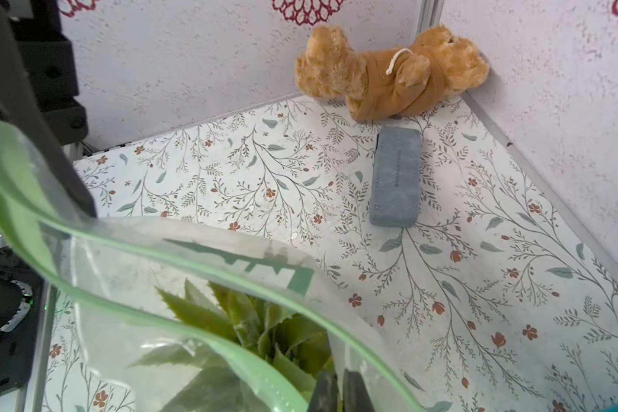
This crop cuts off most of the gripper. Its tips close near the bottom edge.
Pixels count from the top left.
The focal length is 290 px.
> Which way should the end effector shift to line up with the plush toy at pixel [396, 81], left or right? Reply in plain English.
The plush toy at pixel [396, 81] is positioned to the gripper's right.
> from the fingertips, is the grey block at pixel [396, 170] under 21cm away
no
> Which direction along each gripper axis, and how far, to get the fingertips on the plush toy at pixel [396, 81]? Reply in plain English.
The TCP reaches the plush toy at pixel [396, 81] after a tool-frame translation of 8.3cm to the right, 7.3cm up and 43.1cm forward.
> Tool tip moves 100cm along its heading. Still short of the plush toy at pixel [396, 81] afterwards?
no
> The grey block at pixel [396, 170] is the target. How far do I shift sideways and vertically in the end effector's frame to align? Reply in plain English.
In gripper coordinates, pointing the fingers straight at the grey block at pixel [396, 170] calls for a shift of 8.1cm to the right and 3.7cm down.
